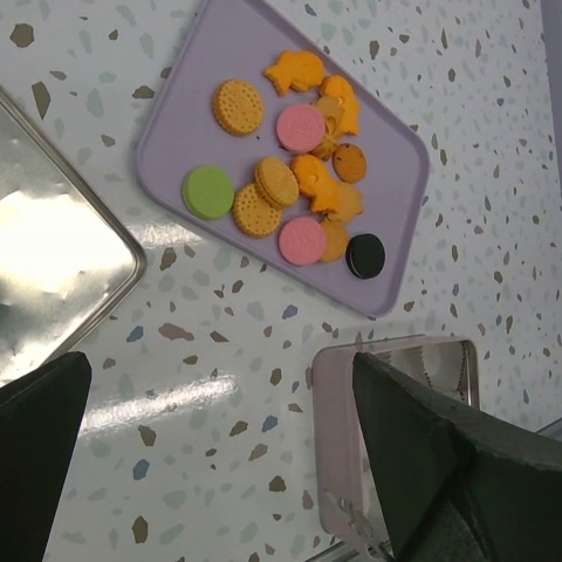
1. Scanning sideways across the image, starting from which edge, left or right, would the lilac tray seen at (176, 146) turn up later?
right
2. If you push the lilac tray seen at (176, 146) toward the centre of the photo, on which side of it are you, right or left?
left
